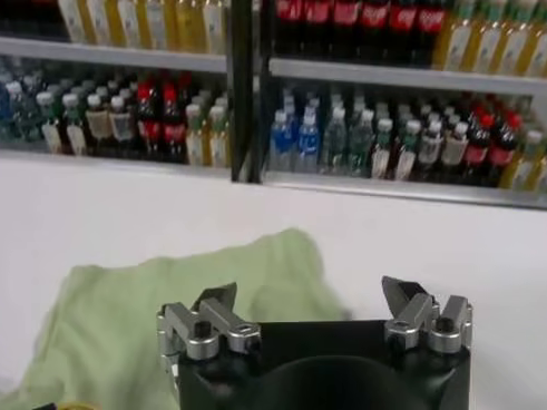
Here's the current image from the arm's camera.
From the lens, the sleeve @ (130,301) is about 24 centimeters away.
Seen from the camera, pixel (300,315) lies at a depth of 24 centimeters.
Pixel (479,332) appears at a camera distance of 23 centimeters.
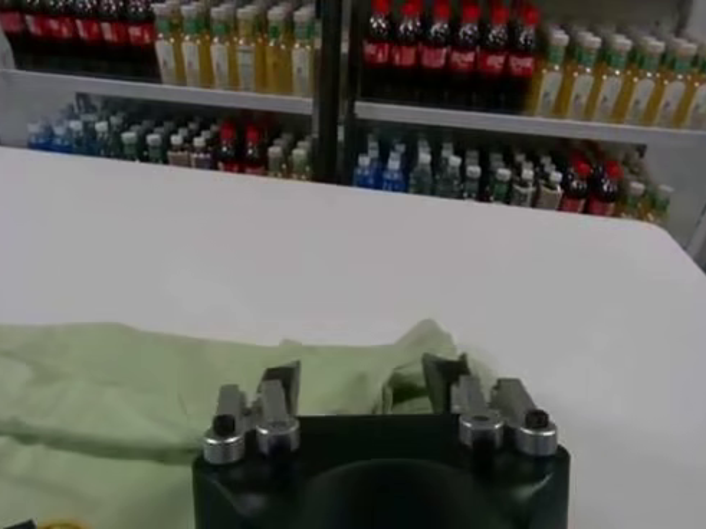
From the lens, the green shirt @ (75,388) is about 31 centimeters away.
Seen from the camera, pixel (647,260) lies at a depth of 49 centimeters.
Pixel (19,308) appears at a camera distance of 37 centimeters.
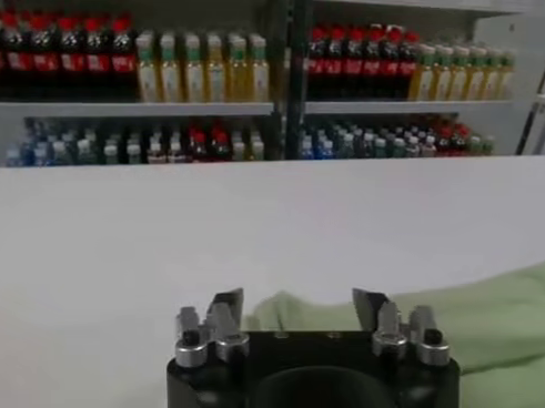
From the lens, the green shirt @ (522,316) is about 32 centimeters away.
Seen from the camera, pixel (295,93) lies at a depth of 117 centimeters.
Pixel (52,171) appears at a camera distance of 53 centimeters.
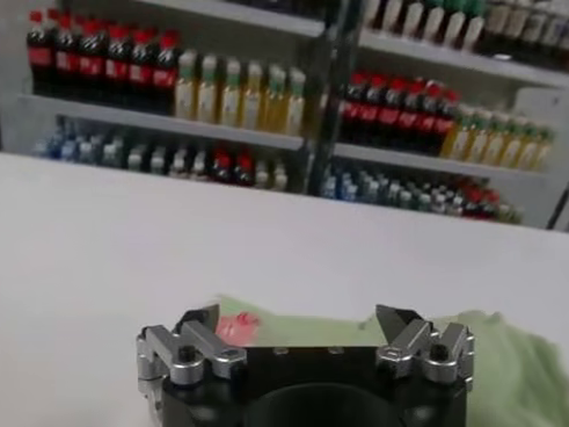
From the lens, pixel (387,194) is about 143 centimeters away.
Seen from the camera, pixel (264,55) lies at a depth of 147 centimeters.
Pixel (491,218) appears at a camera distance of 153 centimeters.
